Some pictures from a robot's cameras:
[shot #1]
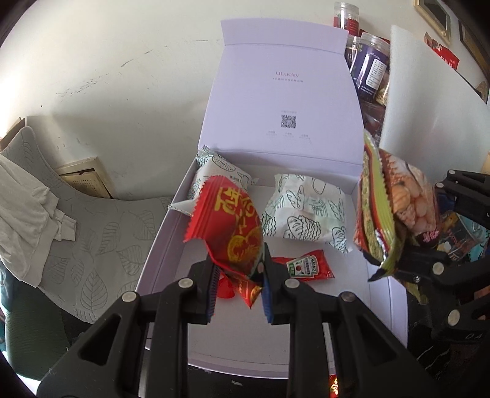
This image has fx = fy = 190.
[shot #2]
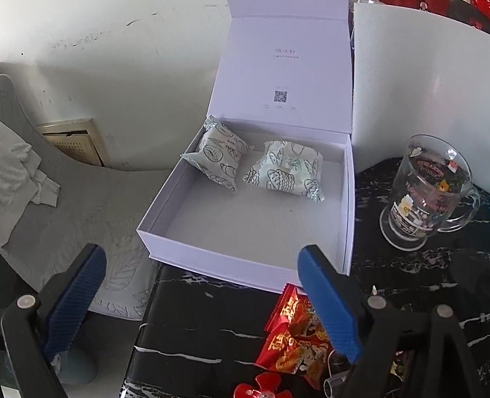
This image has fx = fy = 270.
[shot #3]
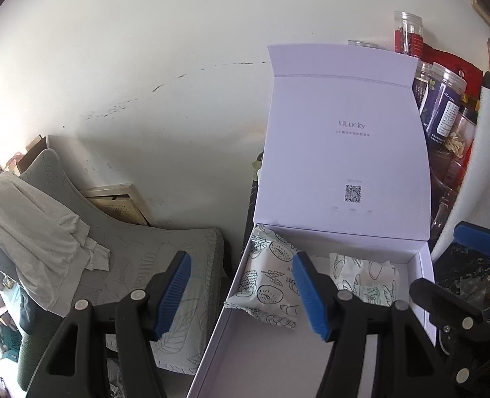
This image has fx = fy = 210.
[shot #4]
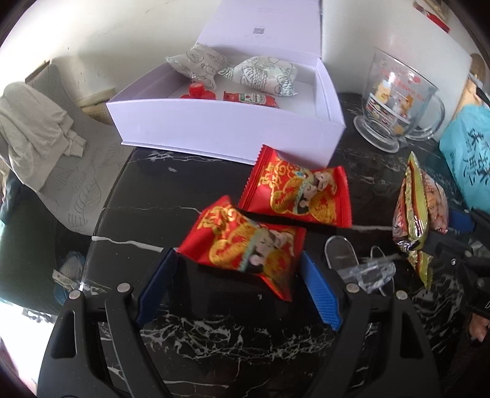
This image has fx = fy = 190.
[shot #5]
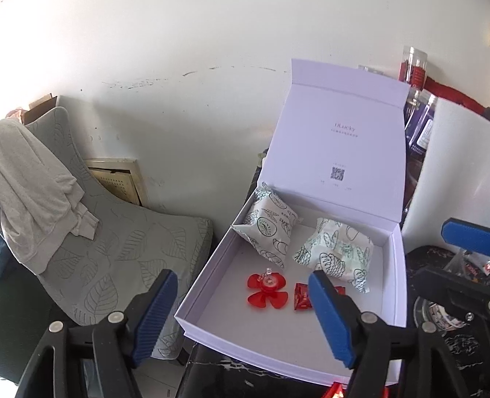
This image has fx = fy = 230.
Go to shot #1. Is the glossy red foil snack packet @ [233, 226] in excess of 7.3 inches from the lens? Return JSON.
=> {"answer": false}
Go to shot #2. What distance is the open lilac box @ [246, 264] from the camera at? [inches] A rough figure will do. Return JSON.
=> {"answer_in": 10}
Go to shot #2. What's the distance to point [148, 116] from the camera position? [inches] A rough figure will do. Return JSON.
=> {"answer_in": 29}
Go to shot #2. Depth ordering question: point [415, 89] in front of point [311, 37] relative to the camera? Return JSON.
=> {"answer": true}
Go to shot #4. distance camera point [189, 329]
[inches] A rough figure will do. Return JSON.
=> {"answer_in": 4}
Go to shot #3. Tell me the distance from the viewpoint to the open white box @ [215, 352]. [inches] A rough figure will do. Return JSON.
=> {"answer_in": 6}
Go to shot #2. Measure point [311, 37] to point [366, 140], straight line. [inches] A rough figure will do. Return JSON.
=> {"answer_in": 8}
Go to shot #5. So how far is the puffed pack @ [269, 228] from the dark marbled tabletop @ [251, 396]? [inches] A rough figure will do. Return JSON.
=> {"answer_in": 8}
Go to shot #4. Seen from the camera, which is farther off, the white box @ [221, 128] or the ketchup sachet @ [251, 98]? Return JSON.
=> {"answer": "ketchup sachet"}
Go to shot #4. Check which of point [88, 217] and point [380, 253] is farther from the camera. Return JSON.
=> {"answer": "point [88, 217]"}
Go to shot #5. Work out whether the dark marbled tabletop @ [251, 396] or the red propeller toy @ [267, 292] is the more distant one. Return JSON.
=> {"answer": "red propeller toy"}
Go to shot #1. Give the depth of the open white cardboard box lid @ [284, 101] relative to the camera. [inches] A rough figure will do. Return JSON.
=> {"answer_in": 9}
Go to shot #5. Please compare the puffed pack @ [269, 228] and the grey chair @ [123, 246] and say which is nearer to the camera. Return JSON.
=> {"answer": "puffed pack"}
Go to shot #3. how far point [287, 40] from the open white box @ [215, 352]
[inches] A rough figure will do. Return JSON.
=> {"answer_in": 19}
